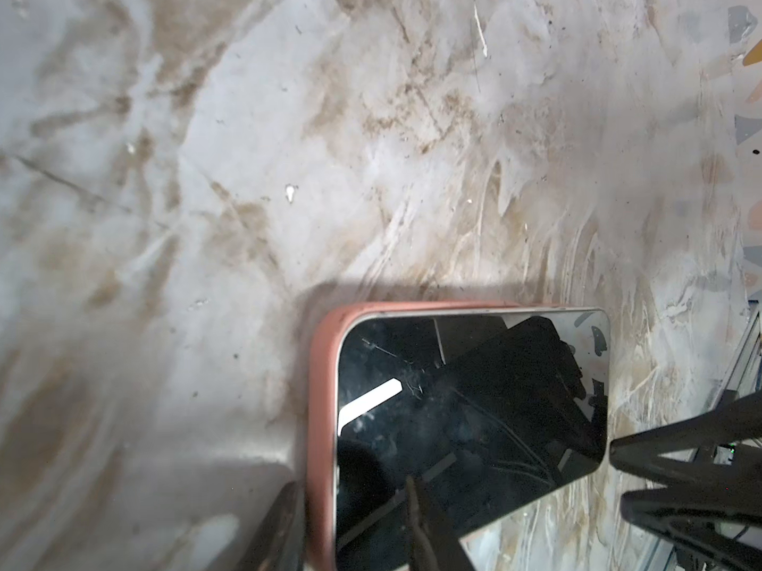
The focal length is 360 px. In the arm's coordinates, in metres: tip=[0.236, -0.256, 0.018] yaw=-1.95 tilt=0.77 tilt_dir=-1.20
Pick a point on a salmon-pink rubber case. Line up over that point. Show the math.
Salmon-pink rubber case: at (320, 407)
Going straight down, the gripper lands at: (351, 508)
Error right in the image ≈ -0.008 m
Error up in the image ≈ 0.026 m
Image right, in the arm's axes = (cos(yaw), sin(yaw)) = (cos(-1.95), sin(-1.95)) = (-0.370, -0.929)
Image up, in the arm's axes = (-sin(yaw), cos(yaw)) = (0.929, -0.370)
Move = error right * image right + error up * image up = -0.008 * (-0.370, -0.929) + 0.026 * (0.929, -0.370) = (0.027, -0.002) m
Target = tip + move = (0.236, -0.256) + (0.027, -0.002) = (0.263, -0.258) m
Length of the move = sqrt(0.027^2 + (-0.002)^2) = 0.027 m
Lined up before moving (within 0.02 m)? 0.027 >= 0.02, so no
